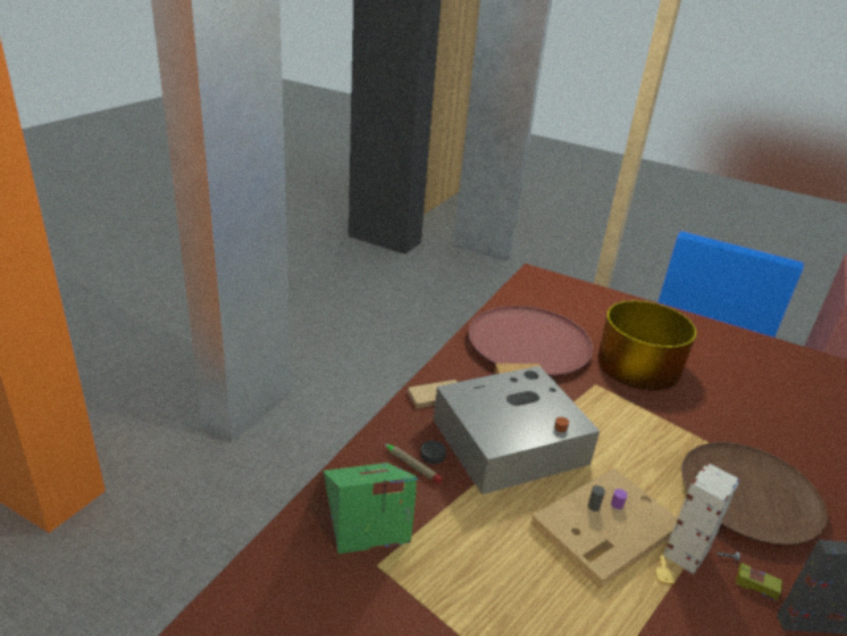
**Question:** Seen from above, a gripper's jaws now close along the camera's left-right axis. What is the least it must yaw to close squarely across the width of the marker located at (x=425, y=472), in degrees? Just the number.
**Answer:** 52

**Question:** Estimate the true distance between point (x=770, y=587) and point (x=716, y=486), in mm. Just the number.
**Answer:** 172

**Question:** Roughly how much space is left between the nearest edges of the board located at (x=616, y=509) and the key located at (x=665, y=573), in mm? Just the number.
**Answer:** 12

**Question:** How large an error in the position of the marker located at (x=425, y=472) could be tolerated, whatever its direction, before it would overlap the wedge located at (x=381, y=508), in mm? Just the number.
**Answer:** 19

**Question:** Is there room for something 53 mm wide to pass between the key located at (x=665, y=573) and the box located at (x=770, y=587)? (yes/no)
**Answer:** Yes

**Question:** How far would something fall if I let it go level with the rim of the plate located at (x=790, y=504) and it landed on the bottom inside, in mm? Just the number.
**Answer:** 16

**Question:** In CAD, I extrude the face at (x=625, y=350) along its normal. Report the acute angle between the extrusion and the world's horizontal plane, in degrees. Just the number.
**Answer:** 1

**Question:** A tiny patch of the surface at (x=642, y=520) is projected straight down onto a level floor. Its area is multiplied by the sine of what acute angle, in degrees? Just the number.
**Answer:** 90

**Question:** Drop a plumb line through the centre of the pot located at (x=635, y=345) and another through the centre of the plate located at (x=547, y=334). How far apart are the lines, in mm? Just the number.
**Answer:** 232

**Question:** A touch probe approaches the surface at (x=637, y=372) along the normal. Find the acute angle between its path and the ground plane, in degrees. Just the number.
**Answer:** 2

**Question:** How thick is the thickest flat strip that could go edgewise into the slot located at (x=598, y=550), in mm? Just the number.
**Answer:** 15

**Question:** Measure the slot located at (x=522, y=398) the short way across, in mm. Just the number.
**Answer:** 33

